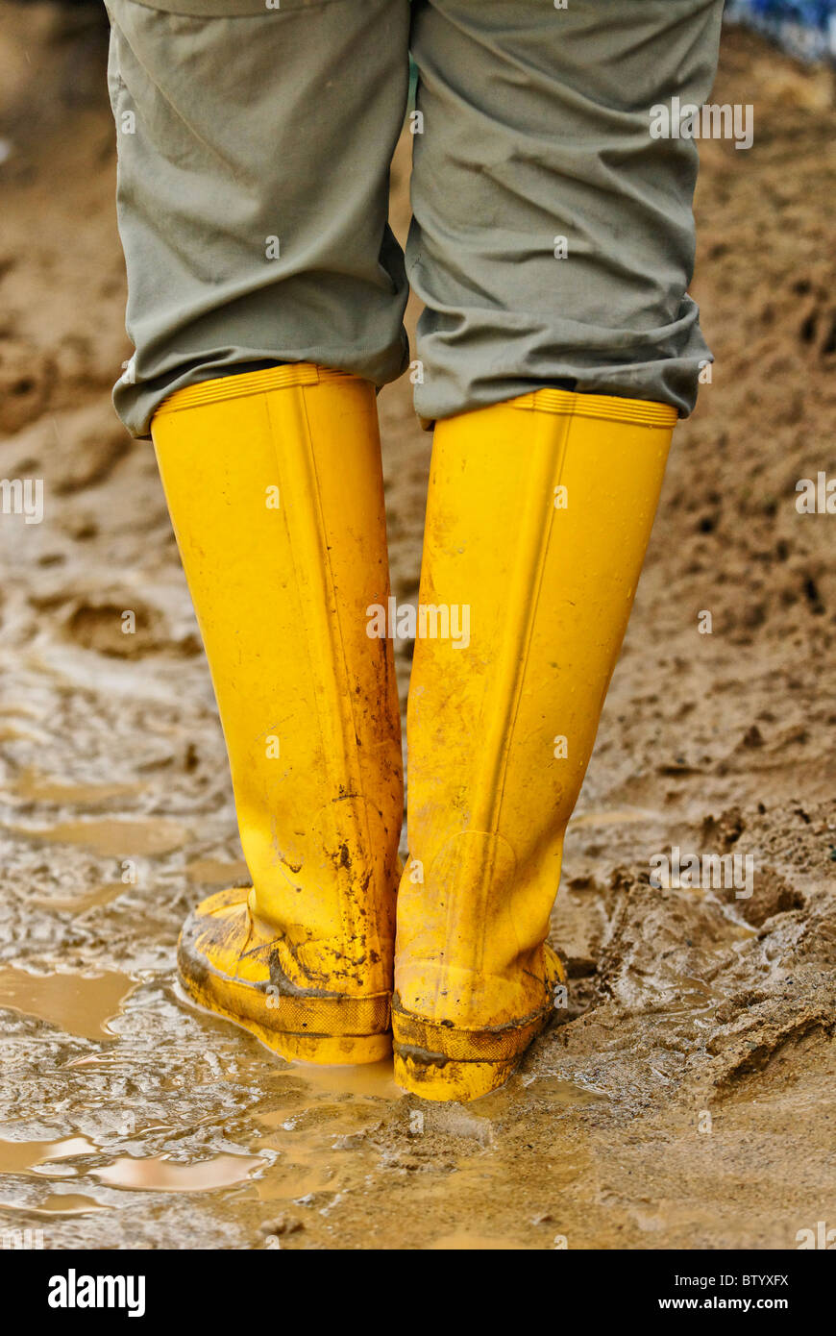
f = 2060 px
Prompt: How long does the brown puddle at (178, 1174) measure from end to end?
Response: 8.2 cm

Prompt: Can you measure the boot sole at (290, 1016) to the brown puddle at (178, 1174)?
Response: 13.7 cm

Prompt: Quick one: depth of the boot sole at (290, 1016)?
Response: 110.6 cm

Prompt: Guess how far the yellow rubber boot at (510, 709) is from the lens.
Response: 103.1 cm

